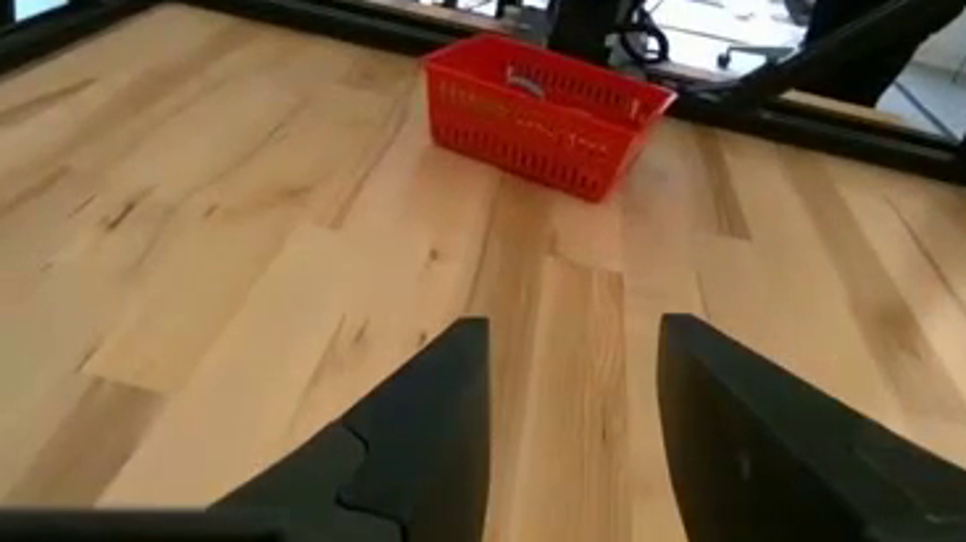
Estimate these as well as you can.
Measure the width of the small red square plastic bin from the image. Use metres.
Around 0.145 meters
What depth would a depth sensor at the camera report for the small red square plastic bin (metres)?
Around 0.534 meters
